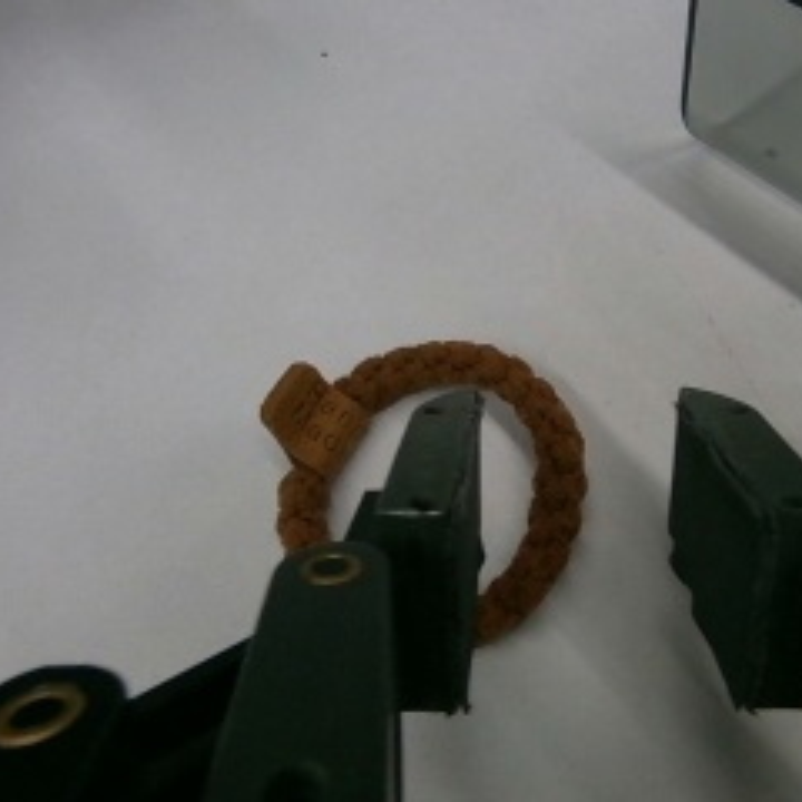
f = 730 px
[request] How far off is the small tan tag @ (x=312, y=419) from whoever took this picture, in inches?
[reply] 5.0in
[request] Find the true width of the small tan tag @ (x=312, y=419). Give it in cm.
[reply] 1.7cm
